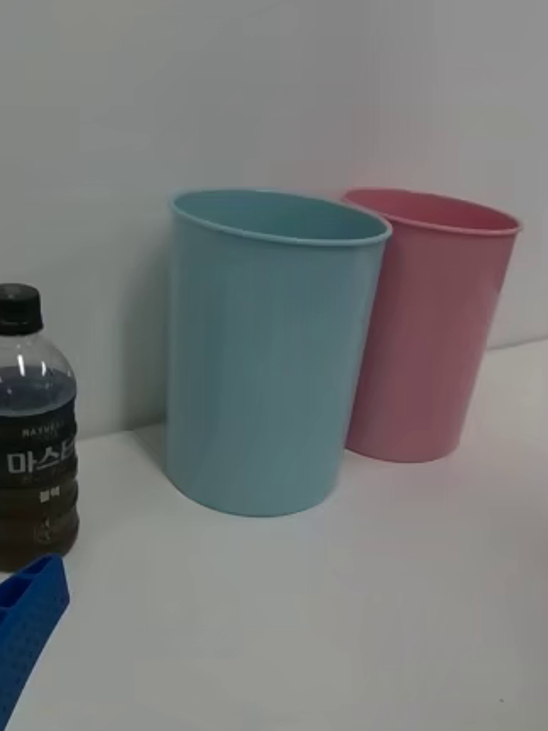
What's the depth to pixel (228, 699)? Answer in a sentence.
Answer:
I'd estimate 0.353 meters.
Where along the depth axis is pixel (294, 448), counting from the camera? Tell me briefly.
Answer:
0.496 meters from the camera.
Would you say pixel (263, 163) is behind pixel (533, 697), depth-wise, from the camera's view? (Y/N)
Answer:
Y
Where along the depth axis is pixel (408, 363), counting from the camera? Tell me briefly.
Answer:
0.568 meters from the camera.
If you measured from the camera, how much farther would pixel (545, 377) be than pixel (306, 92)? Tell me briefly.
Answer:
Looks like 0.247 meters.
